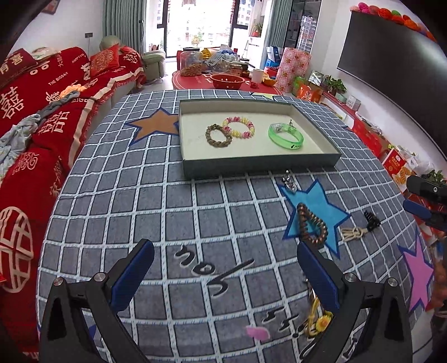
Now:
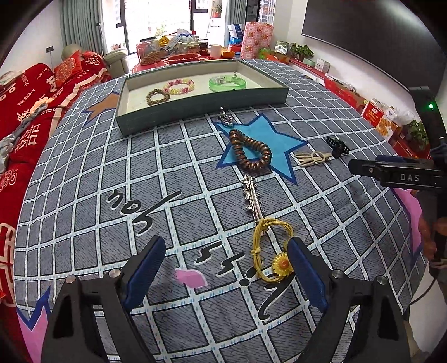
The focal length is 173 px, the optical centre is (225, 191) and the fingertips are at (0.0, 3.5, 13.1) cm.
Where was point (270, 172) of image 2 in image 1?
[323, 246]
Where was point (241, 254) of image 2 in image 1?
[296, 315]
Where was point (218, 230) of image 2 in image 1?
[282, 297]
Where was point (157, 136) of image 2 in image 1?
[224, 191]
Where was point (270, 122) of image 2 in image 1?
[323, 190]
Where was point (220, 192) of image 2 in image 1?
[285, 264]
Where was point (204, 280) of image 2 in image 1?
[268, 334]
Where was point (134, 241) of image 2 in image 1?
[209, 302]
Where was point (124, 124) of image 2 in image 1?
[190, 169]
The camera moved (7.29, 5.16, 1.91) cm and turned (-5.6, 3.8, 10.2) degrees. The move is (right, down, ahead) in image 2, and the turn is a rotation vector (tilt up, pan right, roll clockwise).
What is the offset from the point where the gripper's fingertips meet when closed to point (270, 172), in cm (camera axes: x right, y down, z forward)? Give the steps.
In image 1: (323, 246)
Lens distortion: too large to triangulate
Depth by eye ~ 18.4 cm
Right of the camera ~ 5.0 cm
Down from the camera ~ -2.1 cm
From the fingertips = (right, down, depth) - fingertips = (5.0, -2.1, 18.4) - (0.0, 3.5, 13.1) = (5.0, -5.6, 5.3) cm
Is that point where the fingertips would close? no
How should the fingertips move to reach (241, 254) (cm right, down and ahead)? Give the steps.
In image 1: (296, 315)
Lens distortion: too large to triangulate
Depth by eye ~ 13.3 cm
Right of the camera ~ 1.3 cm
Down from the camera ~ 5.1 cm
From the fingertips = (right, down, depth) - fingertips = (1.3, 5.1, 13.3) - (0.0, 3.5, 13.1) = (1.3, 1.6, 0.2) cm
Is that point where the fingertips would close? maybe
